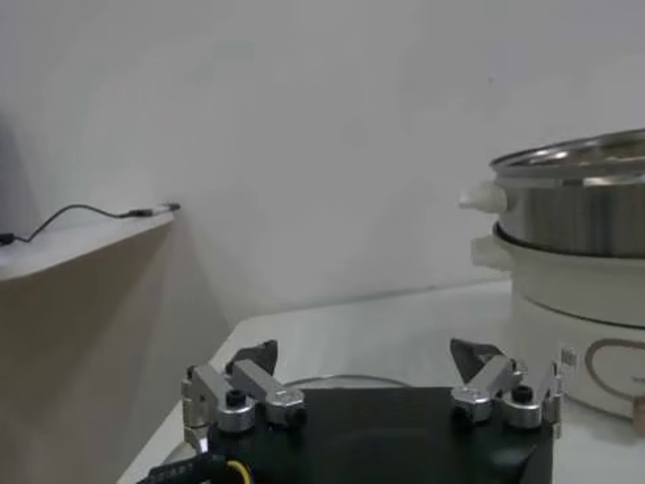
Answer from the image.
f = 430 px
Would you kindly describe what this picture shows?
A robot gripper with two metal-linked fingers faces a white table holding a stacked white and silver cooking appliance, with a small shelf and a black cable on the left.
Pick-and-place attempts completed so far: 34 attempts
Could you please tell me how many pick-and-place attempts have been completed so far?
34 attempts
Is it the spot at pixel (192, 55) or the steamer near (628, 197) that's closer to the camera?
the steamer near (628, 197)
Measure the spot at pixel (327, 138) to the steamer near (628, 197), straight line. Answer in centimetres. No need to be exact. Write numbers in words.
forty-nine centimetres
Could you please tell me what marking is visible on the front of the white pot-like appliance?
A brownish curved outline
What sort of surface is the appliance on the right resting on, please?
It is resting on a smooth white tabletop.
